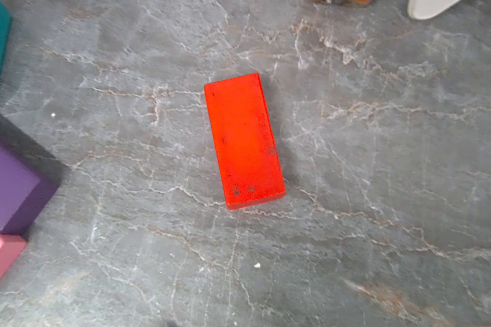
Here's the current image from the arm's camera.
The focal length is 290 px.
Operator: Looking at the red block at pixel (244, 142), how wide is it in inches?
Robot: It's about 1.1 inches across.
Operator: How long is the red block at pixel (244, 142), measured along its longest visible side in inches?
Robot: Roughly 2.4 inches at its longest.
